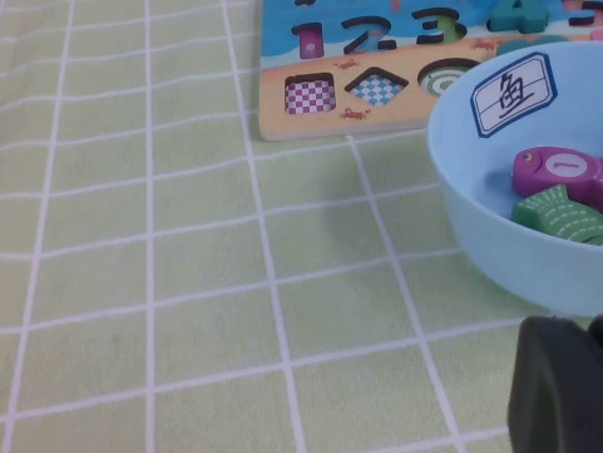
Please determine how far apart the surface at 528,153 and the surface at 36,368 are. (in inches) Around 7.9 inches, point to point.
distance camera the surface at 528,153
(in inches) 11.9 inches or so.
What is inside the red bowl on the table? The bowl is light blue, not red; it holds purple and green toy pieces.
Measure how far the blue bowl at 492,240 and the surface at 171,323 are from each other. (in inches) About 4.6 inches.
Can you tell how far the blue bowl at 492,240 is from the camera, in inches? It's roughly 9.8 inches from the lens.
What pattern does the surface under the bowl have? A grid of pale lines.
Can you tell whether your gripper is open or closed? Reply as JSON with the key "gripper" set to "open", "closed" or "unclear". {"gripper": "unclear"}
